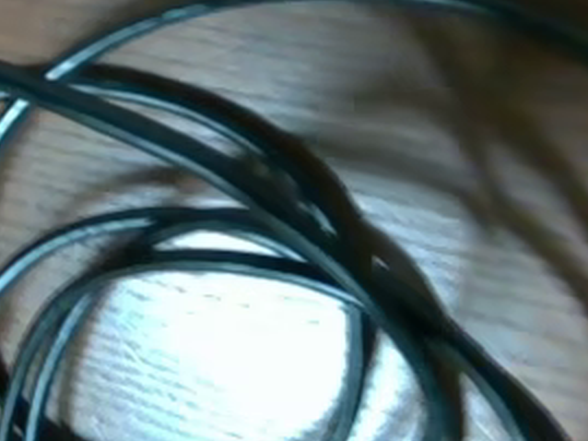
The point at (40, 184) and the point at (237, 184): which of them is farther from the lens?
Answer:
The point at (40, 184)
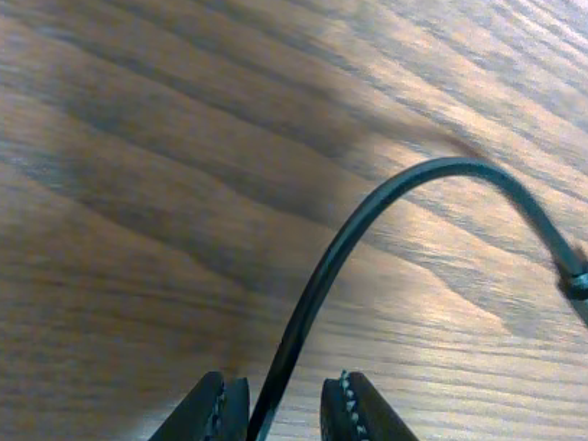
The point at (445, 36) and the point at (80, 349): which of them is farther from the lens?
Answer:
The point at (445, 36)
